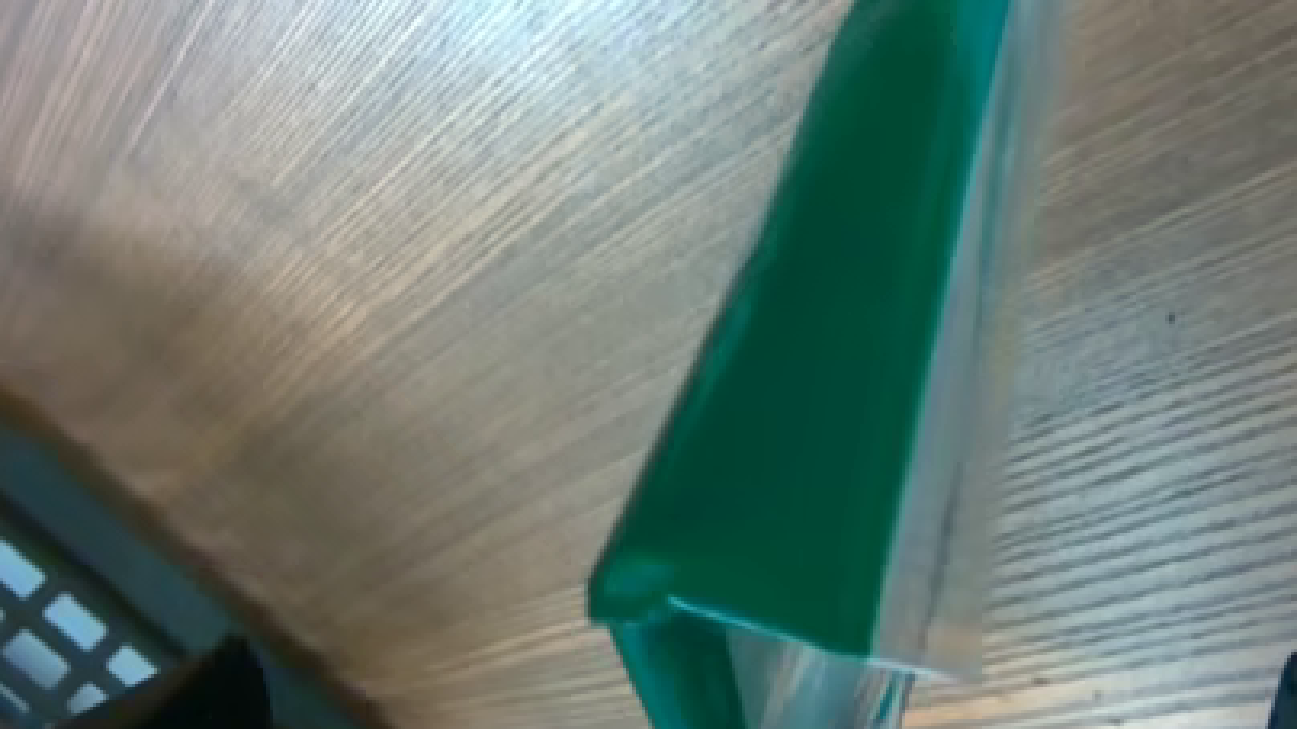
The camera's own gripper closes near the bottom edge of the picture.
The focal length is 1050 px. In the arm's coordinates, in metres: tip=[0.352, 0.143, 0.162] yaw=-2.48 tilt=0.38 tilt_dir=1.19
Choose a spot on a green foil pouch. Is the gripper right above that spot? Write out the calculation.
Green foil pouch: at (772, 460)
Going straight down, the gripper lands at: (1029, 47)
Offset right in the picture ≈ 0.007 m (measured in the arm's xy plane; from this camera angle, the point appears left of the landing spot)
Offset up in the picture ≈ 0.048 m (measured in the arm's xy plane; from this camera angle, the point appears below the landing spot)
Picture right, in the arm's axes = (cos(yaw), sin(yaw)) = (cos(-2.48), sin(-2.48)) = (-0.789, -0.614)
Picture up, in the arm's axes = (-sin(yaw), cos(yaw)) = (0.614, -0.789)
Move = offset right × picture right + offset up × picture up = 0.007 × (-0.789, -0.614) + 0.048 × (0.614, -0.789) = (0.024, -0.042) m
Target = tip + move = (0.352, 0.143) + (0.024, -0.042) = (0.376, 0.101) m
Length of the move = √(0.024² + (-0.042)²) = 0.048 m
Lined up (within 0.02 m)? 0.048 ≥ 0.02, so no
